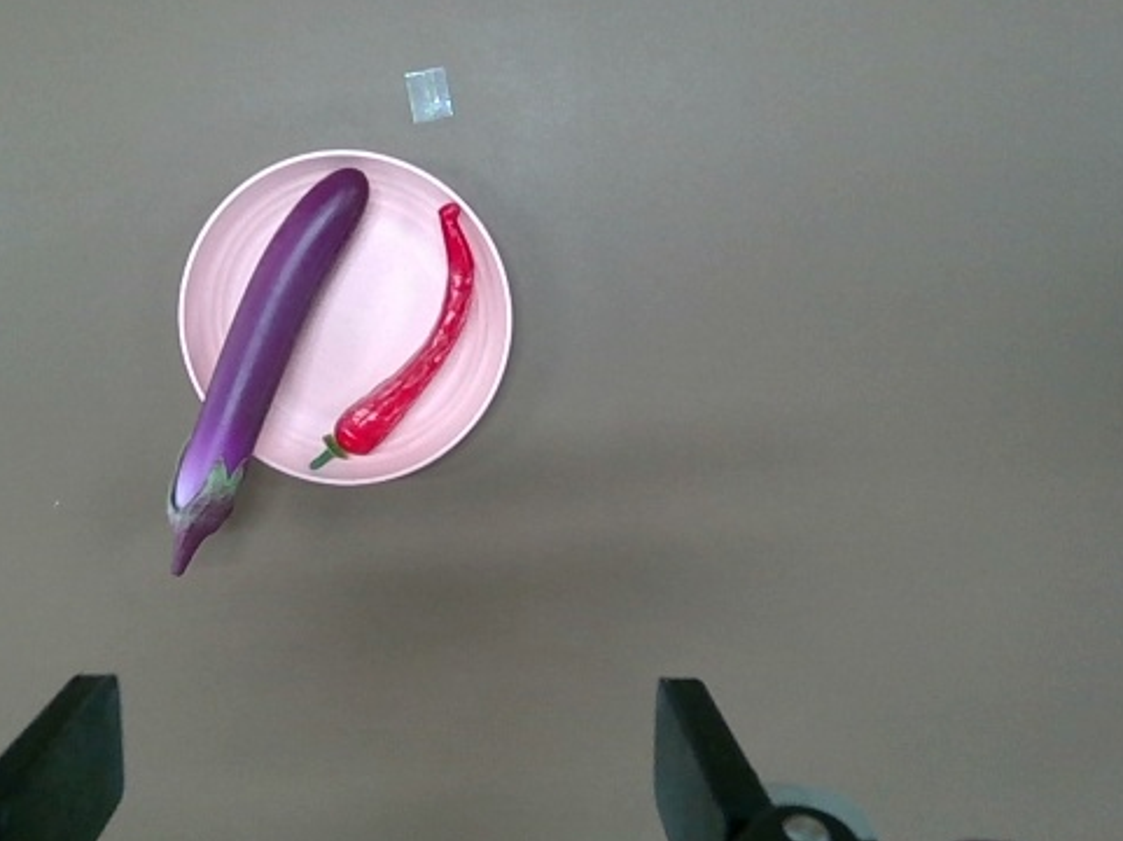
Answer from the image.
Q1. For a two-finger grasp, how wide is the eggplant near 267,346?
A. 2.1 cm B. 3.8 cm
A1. B

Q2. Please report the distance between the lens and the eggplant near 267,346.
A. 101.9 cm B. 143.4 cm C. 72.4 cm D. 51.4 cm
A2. D

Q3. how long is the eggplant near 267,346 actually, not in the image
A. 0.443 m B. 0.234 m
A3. B

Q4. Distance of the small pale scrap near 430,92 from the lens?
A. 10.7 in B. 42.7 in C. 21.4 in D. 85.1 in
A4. C

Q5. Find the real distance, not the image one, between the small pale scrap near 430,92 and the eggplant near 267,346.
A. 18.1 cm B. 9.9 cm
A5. A

